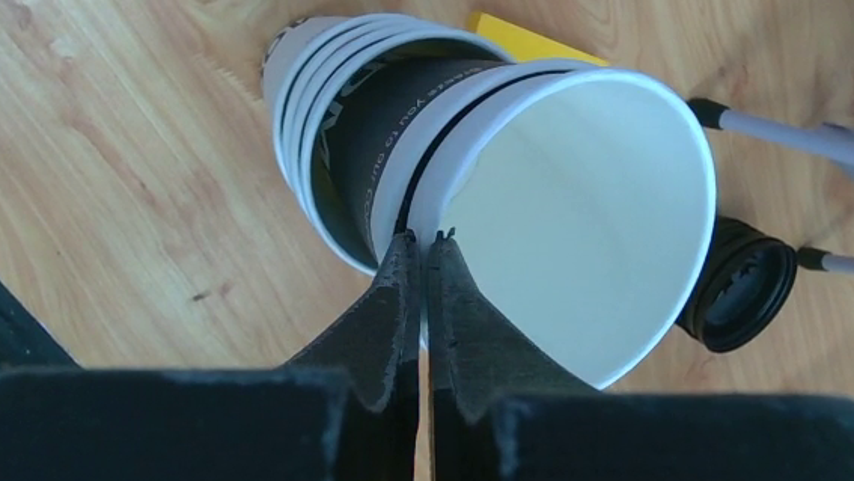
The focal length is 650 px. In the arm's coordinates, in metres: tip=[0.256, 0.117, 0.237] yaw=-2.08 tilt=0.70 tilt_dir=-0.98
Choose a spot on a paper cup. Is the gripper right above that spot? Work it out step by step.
Paper cup: at (568, 184)
Going straight down, the gripper lands at: (274, 93)
Offset right in the picture ≈ 0.055 m
Offset up in the picture ≈ 0.002 m
Picture right, in the arm's axes = (cos(yaw), sin(yaw)) = (cos(-2.08), sin(-2.08)) = (-0.487, -0.873)
Picture up, in the arm's axes = (-sin(yaw), cos(yaw)) = (0.873, -0.487)
Move = offset right · picture right + offset up · picture up = 0.055 · (-0.487, -0.873) + 0.002 · (0.873, -0.487) = (-0.025, -0.049) m
New position = tip + move = (0.256, 0.117) + (-0.025, -0.049) = (0.231, 0.068) m
Distance to move = √((-0.025)² + (-0.049)²) = 0.055 m
Lined up (within 0.02 m)? 0.055 ≥ 0.02, so no
